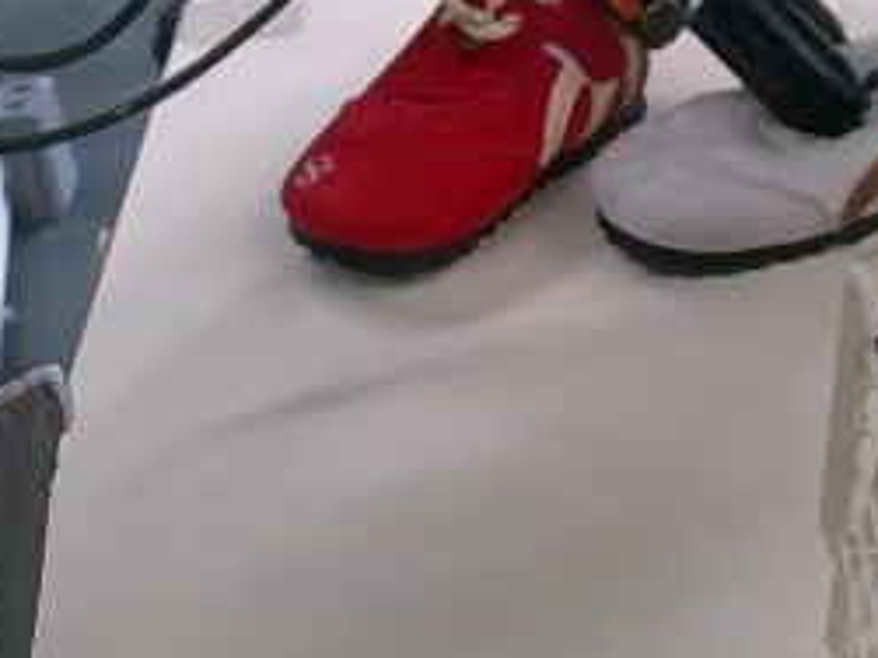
What's the overall length of the red shoe at <519, 78>? Answer in mm. No need to be exact.
=> My estimate is 133 mm.
Estimate depth: the red shoe at <519, 78>. Answer in mm. No need to be exact.
=> About 458 mm.
